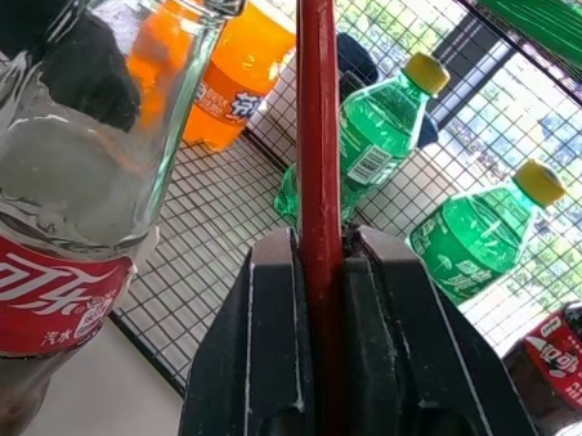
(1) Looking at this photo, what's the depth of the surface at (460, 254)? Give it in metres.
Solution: 0.324 metres.
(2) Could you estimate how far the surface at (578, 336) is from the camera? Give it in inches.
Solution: 12.3 inches.
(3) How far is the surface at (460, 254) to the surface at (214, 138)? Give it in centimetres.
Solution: 19.6 centimetres.
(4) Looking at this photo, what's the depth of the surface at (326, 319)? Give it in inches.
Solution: 3.0 inches.
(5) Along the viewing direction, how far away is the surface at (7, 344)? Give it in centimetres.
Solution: 13.0 centimetres.
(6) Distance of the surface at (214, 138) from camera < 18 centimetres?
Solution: No.
